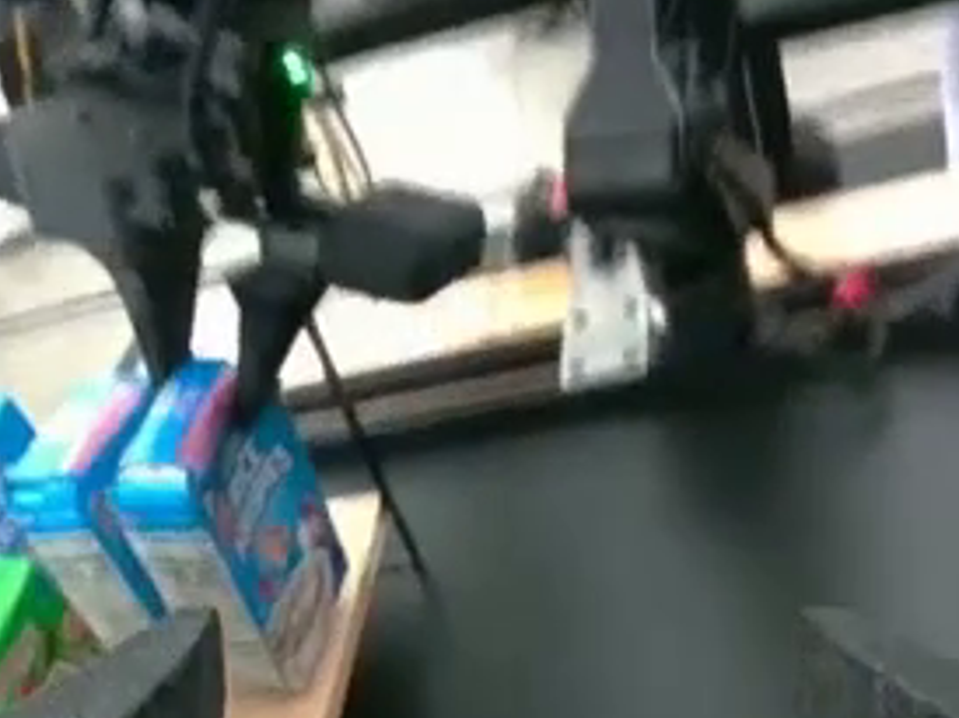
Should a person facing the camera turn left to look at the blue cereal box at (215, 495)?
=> no
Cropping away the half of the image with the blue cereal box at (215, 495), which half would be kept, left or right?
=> right
